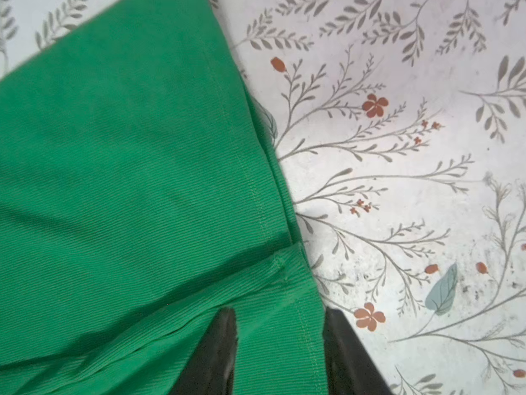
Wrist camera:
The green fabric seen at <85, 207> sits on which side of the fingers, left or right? Left
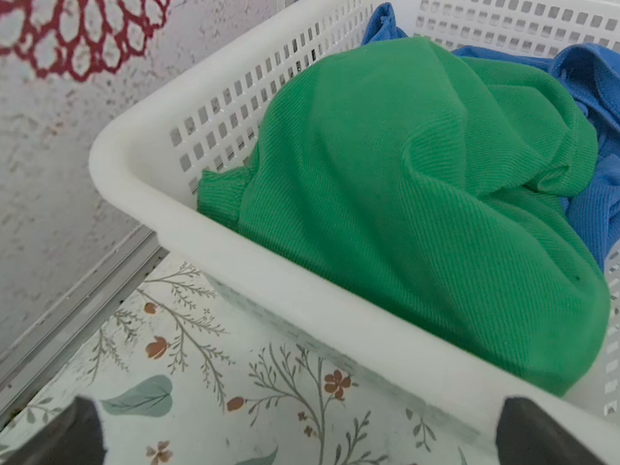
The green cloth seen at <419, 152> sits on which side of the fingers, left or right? Right
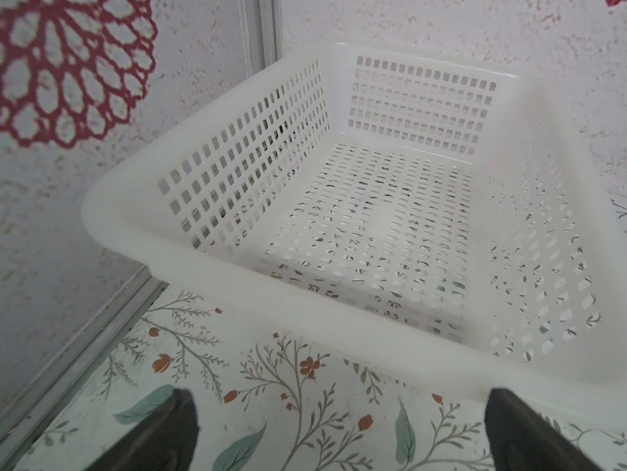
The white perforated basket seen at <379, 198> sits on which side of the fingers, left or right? Right
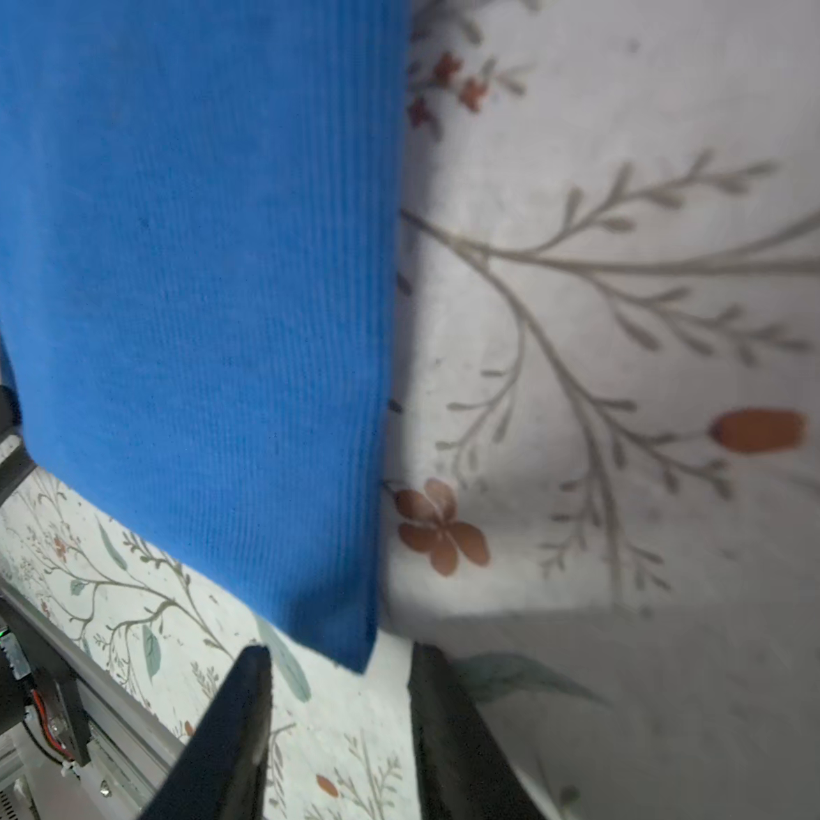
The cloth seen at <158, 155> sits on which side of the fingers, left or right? Left
